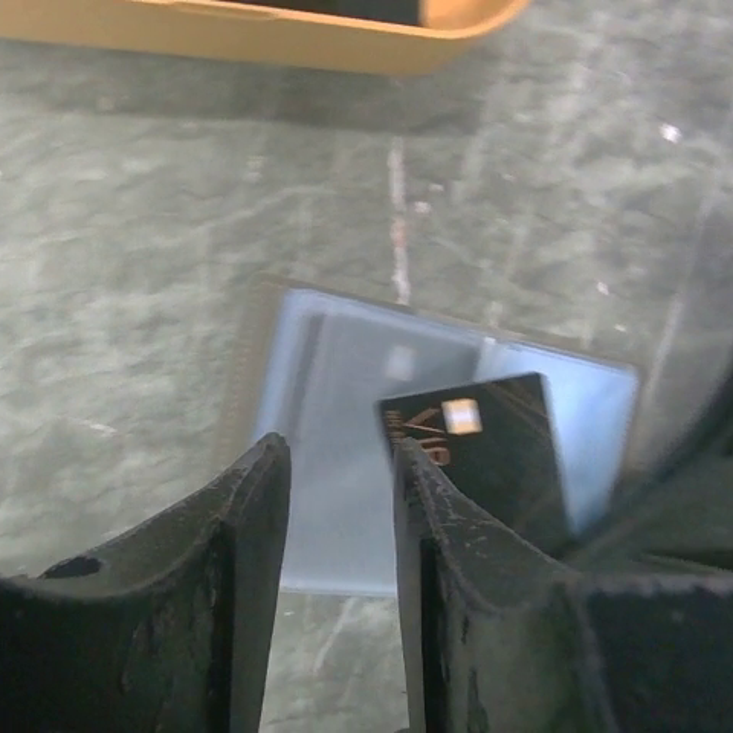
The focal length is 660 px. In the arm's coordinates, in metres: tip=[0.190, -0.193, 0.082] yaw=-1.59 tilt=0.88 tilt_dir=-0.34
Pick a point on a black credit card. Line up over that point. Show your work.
Black credit card: pixel (480, 426)
Spot straight below the gripper: (269, 408)
Offset right in the image ~ 0.063 m
Offset up in the image ~ -0.005 m
Image right, in the arm's axes = (cos(yaw), sin(yaw)) = (cos(-1.59), sin(-1.59)) = (-0.019, -1.000)
Image up, in the arm's axes = (-sin(yaw), cos(yaw)) = (1.000, -0.019)
Move = offset right * image right + offset up * image up = 0.063 * (-0.019, -1.000) + (-0.005) * (1.000, -0.019) = (-0.006, -0.063) m
Goal = tip + move = (0.190, -0.193) + (-0.006, -0.063) = (0.184, -0.256) m
Distance to move = sqrt((-0.006)**2 + (-0.063)**2) = 0.063 m
Lined up before moving (within 0.02 m)? 0.063 >= 0.02, so no
